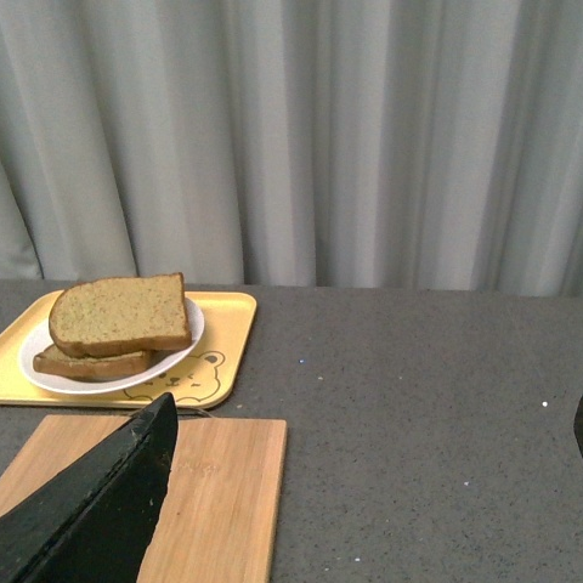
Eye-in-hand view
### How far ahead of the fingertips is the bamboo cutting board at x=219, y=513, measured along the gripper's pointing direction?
About 16.2 centimeters

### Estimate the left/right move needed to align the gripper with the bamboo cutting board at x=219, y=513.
9.1 centimeters left

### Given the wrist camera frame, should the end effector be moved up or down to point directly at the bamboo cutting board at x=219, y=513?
Down

